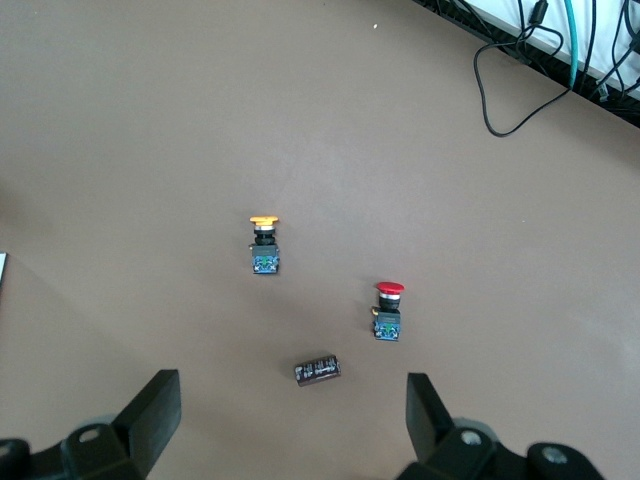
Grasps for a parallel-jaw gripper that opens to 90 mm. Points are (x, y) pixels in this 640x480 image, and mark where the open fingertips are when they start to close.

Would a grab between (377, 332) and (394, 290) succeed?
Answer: No

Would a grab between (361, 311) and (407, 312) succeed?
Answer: Yes

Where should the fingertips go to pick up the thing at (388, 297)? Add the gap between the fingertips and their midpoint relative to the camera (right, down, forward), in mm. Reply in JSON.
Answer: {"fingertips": [[365, 308], [404, 311]], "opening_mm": 56, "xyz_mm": [89, 98, 556]}

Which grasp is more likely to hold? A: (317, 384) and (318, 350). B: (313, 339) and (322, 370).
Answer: A

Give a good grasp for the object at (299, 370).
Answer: [[313, 352], [322, 383]]

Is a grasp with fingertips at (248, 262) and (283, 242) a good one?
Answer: Yes

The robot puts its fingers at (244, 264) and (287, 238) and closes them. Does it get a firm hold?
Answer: Yes

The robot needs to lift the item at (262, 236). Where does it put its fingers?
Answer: [[247, 245], [286, 244]]

